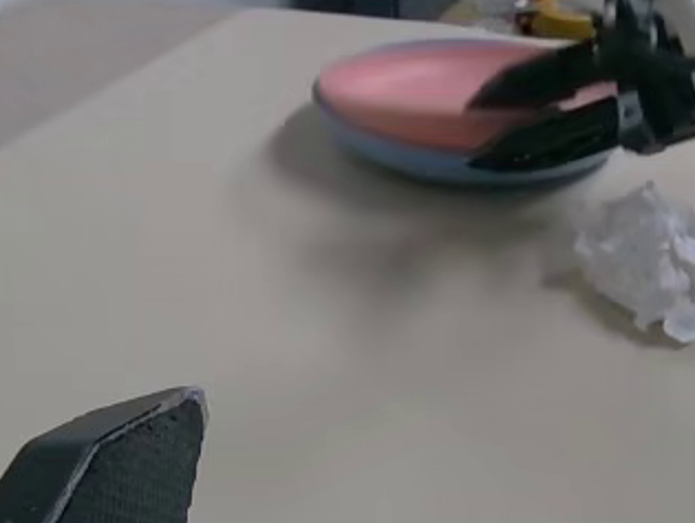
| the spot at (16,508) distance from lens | 7 centimeters |
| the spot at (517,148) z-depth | 41 centimeters |
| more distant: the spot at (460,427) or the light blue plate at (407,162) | The light blue plate at (407,162) |
